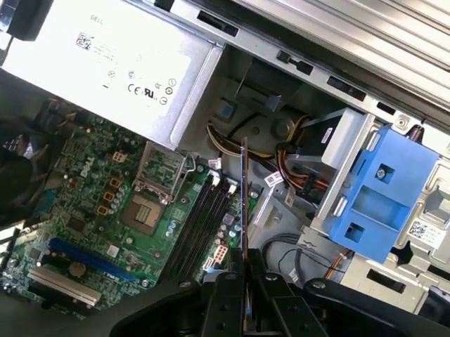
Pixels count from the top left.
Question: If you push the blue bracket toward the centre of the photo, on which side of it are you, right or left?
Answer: Right.

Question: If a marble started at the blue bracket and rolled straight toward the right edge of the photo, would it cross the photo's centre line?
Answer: No.

